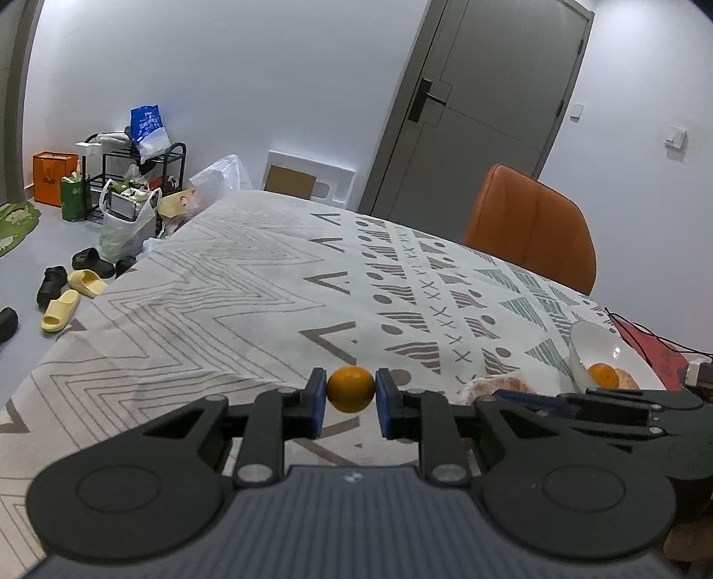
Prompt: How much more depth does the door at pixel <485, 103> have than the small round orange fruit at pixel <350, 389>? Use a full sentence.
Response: Behind the small round orange fruit at pixel <350, 389>, at a greater camera distance, sits the door at pixel <485, 103>, by 123.3 cm.

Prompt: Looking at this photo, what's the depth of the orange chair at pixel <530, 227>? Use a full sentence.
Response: The range from the camera to the orange chair at pixel <530, 227> is 76.6 cm.

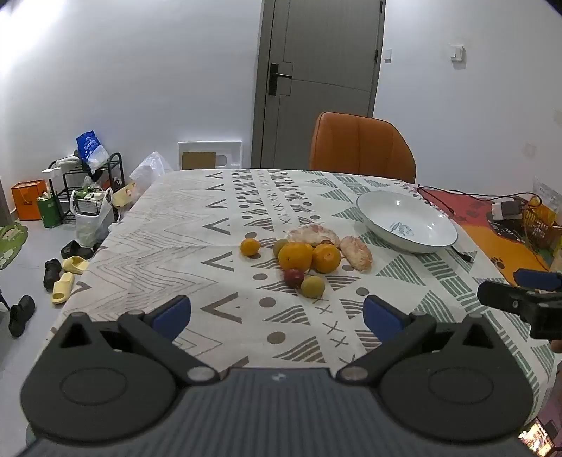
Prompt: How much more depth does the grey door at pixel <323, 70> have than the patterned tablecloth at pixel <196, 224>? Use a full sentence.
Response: Behind the patterned tablecloth at pixel <196, 224>, at a greater camera distance, sits the grey door at pixel <323, 70>, by 117.6 cm.

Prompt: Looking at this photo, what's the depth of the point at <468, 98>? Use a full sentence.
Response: The range from the camera to the point at <468, 98> is 87.3 cm.

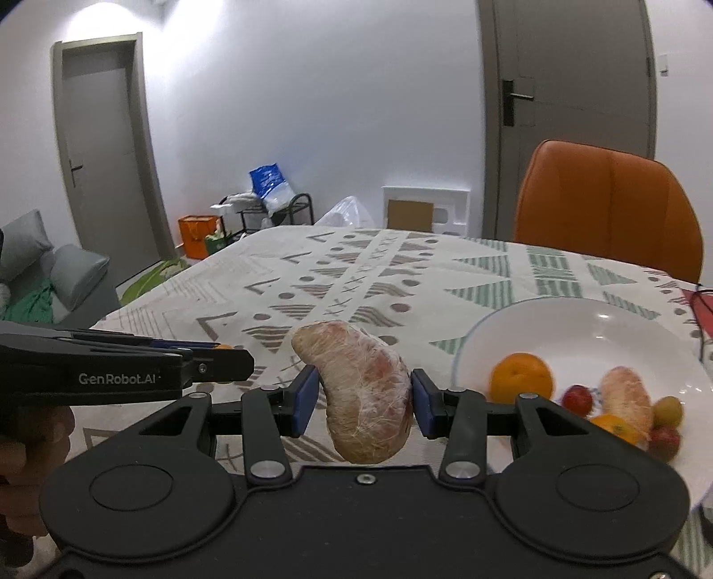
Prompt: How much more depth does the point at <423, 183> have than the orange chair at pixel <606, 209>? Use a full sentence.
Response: Behind the orange chair at pixel <606, 209>, at a greater camera distance, sits the point at <423, 183>, by 107.3 cm.

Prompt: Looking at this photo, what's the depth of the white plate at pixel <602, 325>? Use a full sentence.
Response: The range from the camera to the white plate at pixel <602, 325> is 22.3 cm.

